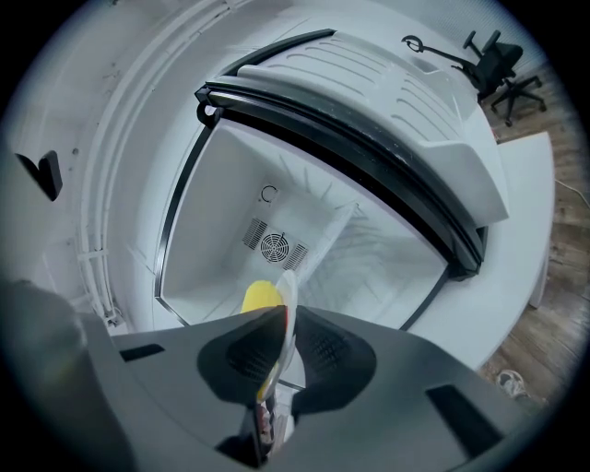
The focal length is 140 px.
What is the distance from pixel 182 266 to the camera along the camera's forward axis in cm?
25.9

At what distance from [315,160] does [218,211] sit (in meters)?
0.230

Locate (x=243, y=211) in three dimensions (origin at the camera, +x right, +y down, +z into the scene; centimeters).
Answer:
(-13.2, -7.0, 38.0)

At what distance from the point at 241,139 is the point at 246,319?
23.6 centimetres

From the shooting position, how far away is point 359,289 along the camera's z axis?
33.6cm

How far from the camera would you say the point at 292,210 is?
37.4cm

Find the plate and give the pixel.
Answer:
[288,298]

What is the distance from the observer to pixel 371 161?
11.1 centimetres

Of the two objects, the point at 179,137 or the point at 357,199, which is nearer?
the point at 357,199

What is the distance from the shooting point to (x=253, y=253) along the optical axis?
0.407 m

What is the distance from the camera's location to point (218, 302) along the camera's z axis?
1.049 ft

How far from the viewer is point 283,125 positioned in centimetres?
12.6

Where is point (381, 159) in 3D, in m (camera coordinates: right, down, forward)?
(0.082, -0.069, 0.105)

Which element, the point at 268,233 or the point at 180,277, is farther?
the point at 268,233

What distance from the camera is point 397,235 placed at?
186 millimetres

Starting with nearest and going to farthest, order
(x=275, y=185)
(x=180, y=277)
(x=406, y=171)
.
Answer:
(x=406, y=171) < (x=180, y=277) < (x=275, y=185)

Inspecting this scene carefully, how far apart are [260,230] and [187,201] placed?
22.0 centimetres

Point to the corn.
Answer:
(259, 298)

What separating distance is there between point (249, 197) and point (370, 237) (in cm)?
34.5
